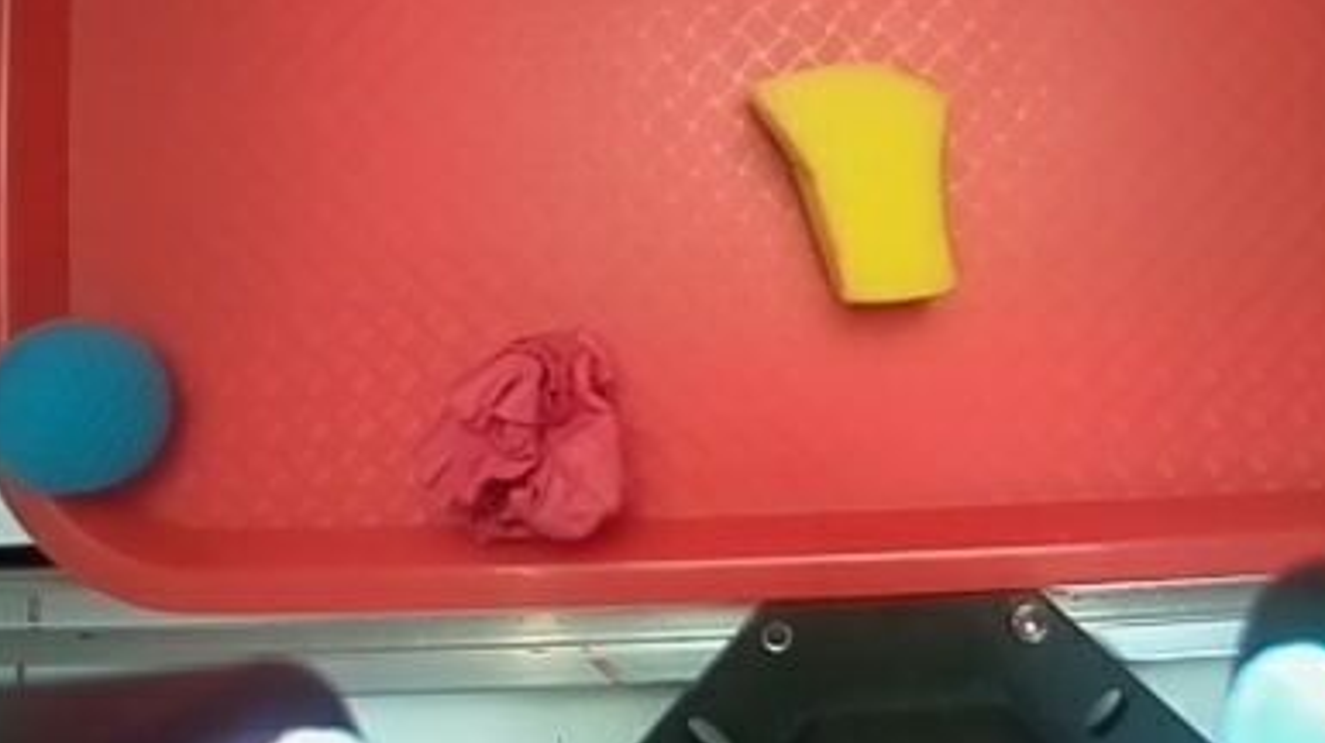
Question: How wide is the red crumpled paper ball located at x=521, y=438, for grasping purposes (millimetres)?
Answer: 46 mm

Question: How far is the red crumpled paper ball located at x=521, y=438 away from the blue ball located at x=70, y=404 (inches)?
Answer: 4 in

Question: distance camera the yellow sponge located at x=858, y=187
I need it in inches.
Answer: 11 in

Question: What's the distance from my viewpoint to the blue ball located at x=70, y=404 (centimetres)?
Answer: 25 cm

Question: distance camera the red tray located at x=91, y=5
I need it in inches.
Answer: 11 in

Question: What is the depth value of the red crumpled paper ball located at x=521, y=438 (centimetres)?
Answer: 26 cm

